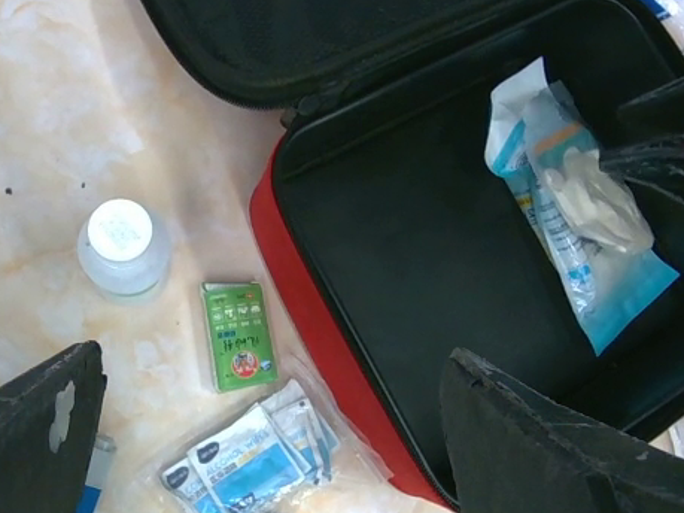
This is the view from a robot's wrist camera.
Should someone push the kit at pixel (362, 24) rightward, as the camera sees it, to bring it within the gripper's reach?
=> no
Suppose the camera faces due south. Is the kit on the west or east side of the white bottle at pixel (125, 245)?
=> west
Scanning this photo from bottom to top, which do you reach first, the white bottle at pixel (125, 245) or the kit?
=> the white bottle
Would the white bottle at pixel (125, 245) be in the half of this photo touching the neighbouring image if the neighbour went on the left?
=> yes
